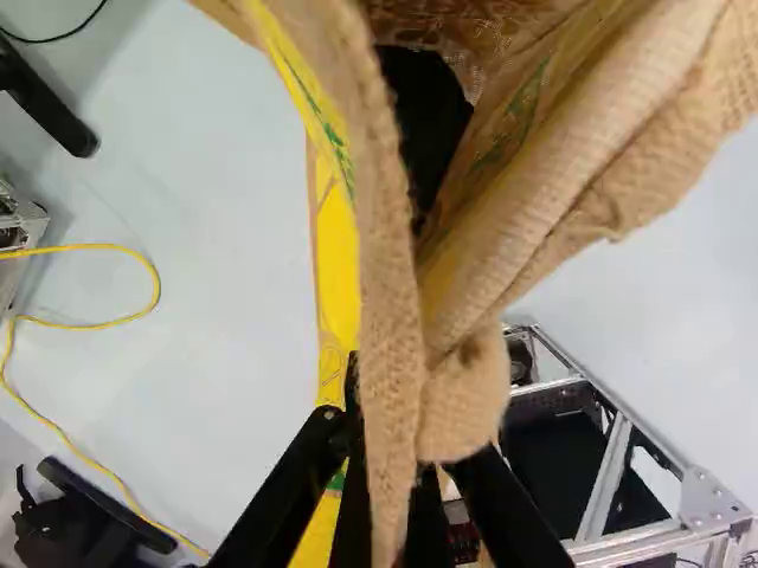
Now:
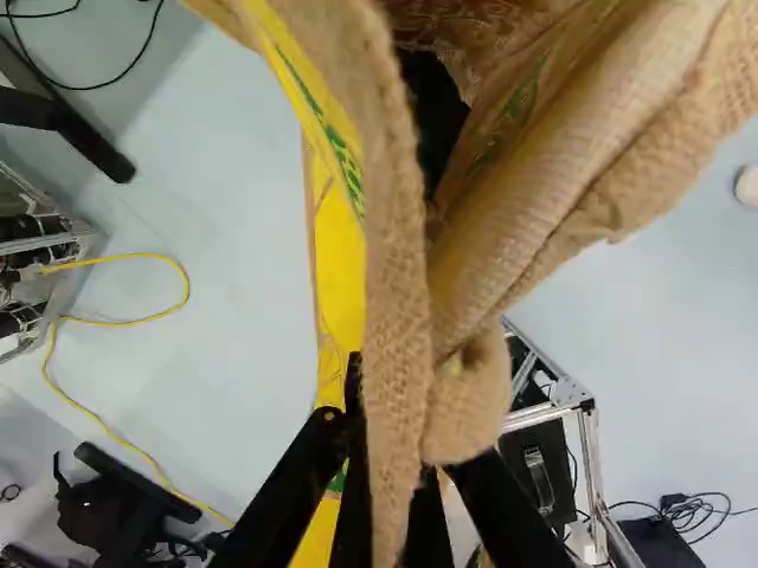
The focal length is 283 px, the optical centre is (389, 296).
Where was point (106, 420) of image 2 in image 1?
[70, 435]
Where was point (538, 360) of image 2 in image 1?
[635, 430]
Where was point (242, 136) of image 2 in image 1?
[226, 99]
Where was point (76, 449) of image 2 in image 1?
[39, 464]
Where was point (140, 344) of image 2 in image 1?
[105, 353]
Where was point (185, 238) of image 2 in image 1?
[155, 227]
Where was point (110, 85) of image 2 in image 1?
[67, 39]
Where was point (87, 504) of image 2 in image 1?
[46, 529]
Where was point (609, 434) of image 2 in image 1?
[660, 486]
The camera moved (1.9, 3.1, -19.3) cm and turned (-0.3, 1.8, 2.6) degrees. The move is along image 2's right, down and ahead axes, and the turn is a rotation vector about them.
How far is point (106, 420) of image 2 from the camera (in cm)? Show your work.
Same point in image 1: (70, 435)
Lens distortion: too large to triangulate
Depth by eye ≈ 110.3 cm
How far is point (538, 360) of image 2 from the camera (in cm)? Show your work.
Same point in image 1: (635, 430)
Lens distortion: small
Corrected for the turn = (635, 430) rotated by (0.3, -1.8, -2.6) degrees = (625, 414)
Disparity in x = 625 − 538 = 87 px
Pixels from centre = 625 − 389 = 236 px
Depth = (focal length × move right − pixels from centre × move ahead) ÷ disparity = (283 × 1.9 − 236 × (-19.3)) ÷ 87 = (537.7 − (-4554.8)) ÷ 87 = 5092.5 ÷ 87 = 58.5 cm
